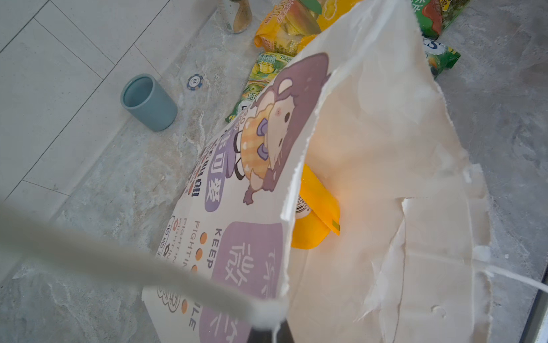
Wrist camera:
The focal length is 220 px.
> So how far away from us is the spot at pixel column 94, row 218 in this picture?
About 42.7 centimeters.
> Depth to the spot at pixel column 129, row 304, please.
It's 34.5 centimeters away.
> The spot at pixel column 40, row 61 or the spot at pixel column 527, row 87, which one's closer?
The spot at pixel column 527, row 87 is in front.
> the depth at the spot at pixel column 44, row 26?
The depth is 38.5 centimeters.
